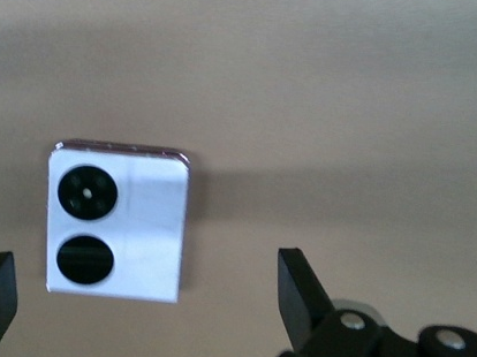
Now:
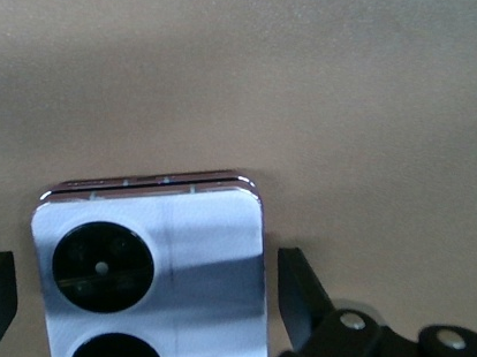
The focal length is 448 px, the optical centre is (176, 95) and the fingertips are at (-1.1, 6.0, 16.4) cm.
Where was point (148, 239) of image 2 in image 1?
[117, 180]
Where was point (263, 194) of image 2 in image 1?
[193, 166]
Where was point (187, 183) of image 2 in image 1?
[146, 152]
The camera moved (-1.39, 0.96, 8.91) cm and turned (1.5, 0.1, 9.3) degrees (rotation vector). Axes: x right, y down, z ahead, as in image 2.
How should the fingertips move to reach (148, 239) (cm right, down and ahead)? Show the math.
Match in image 1: (117, 180)
Lens distortion: small
Without the rotation = (117, 180) rotated by (-1.5, -0.1, -9.3) degrees = (131, 201)
Disparity in y = 201 - 239 = -38 px
Pixels from centre = 201 - 95 = 106 px
Depth = (focal length * move down - pixels from centre * move ahead) / disparity = (448 * 0.96 - 106 * 8.91) / (-38) = (430.08 - 944.46) / (-38) = -514.38 / (-38) = 13.5 cm
Right of the camera = (x - centre x) * depth / focal length = (148 - 176) * 13.5 / 448 = -0.8 cm
Down from the camera = (y - centre y) * depth / focal length = (239 - 95) * 13.5 / 448 = 4.3 cm
Offset = (right, down, depth) - fingertips = (-0.8, 4.3, 13.5) - (-1.1, 6.0, 16.4) = (0.3, -1.7, -2.9) cm
Between the fingers? no
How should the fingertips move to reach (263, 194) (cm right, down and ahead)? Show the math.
Match in image 1: (193, 166)
Lens distortion: small
Without the rotation = (193, 166) rotated by (-1.5, -0.1, -9.3) degrees = (205, 174)
Disparity in x = 205 - 263 = -58 px
Pixels from centre = 205 - 176 = 29 px
Depth = (focal length * move right - pixels from centre * move ahead) / disparity = (448 * (-1.39) - 29 * 8.91) / (-58) = (-622.72 - 258.39) / (-58) = -881.11 / (-58) = 15.2 cm
Right of the camera = (x - centre x) * depth / focal length = (263 - 176) * 15.2 / 448 = 3.0 cm
Down from the camera = (y - centre y) * depth / focal length = (194 - 95) * 15.2 / 448 = 3.4 cm
Offset = (right, down, depth) - fingertips = (3.0, 3.4, 15.2) - (-1.1, 6.0, 16.4) = (4.1, -2.6, -1.2) cm
Between the fingers? no
